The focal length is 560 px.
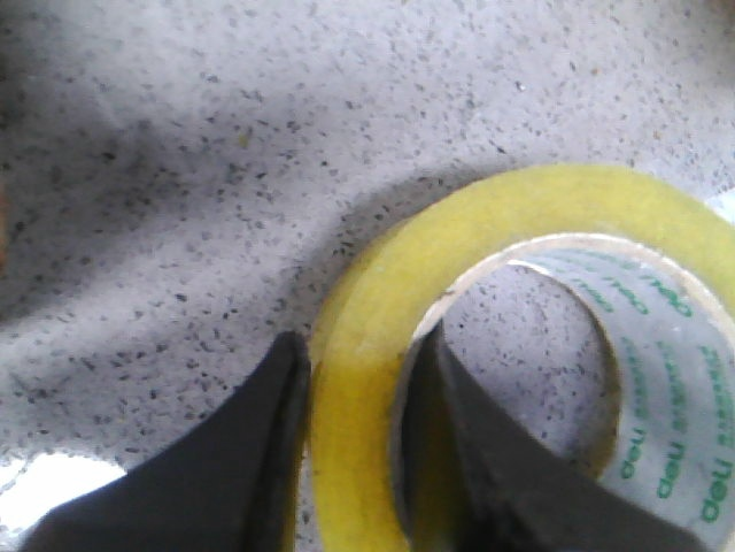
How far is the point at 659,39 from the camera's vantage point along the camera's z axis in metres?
0.188

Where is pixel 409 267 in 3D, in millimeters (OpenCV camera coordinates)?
(8, 3, 113)

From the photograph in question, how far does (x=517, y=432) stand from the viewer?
0.273 feet

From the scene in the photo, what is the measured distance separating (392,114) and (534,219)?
63mm

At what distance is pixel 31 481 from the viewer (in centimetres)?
13.5

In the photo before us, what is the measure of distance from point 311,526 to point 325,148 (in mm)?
101

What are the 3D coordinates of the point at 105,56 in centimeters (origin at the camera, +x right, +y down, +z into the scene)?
(-6.8, -5.0, 14.6)

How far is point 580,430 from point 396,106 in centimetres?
11.1

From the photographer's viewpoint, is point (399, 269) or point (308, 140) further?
point (308, 140)

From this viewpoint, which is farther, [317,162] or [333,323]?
[317,162]

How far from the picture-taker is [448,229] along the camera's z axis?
11.5cm

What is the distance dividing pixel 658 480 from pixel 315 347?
93 mm

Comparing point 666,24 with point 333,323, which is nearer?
point 333,323

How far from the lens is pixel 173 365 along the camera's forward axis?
0.473 ft

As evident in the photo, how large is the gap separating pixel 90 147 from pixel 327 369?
0.285ft

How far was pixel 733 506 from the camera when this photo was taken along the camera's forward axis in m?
0.121

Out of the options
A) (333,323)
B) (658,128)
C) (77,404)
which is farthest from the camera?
(658,128)

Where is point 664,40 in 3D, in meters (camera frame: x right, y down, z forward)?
(0.098, -0.069, 0.188)

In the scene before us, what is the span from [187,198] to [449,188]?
7.4 cm

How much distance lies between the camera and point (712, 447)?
0.130 metres

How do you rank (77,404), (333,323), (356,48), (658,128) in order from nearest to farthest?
1. (333,323)
2. (77,404)
3. (356,48)
4. (658,128)

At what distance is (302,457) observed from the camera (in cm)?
10.7

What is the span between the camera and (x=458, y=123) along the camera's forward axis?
0.168 m
